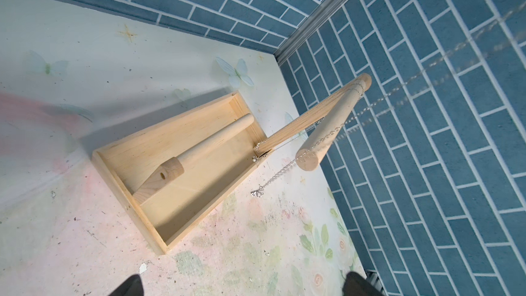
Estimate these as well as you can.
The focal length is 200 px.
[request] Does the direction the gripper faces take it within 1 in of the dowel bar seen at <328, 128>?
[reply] No
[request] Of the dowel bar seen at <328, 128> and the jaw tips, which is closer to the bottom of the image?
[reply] The jaw tips
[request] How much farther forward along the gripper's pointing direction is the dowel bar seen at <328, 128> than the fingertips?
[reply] 10 cm
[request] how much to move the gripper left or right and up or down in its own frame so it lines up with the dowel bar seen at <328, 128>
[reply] Right 7 cm and up 3 cm
